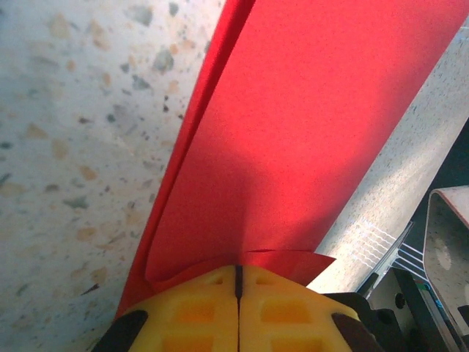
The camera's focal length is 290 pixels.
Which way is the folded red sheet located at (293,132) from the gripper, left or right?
right
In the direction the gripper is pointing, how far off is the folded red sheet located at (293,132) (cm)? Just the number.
0.9
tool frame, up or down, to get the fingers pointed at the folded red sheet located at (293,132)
up
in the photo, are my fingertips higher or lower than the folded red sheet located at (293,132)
lower
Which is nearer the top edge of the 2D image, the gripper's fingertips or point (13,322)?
the gripper's fingertips
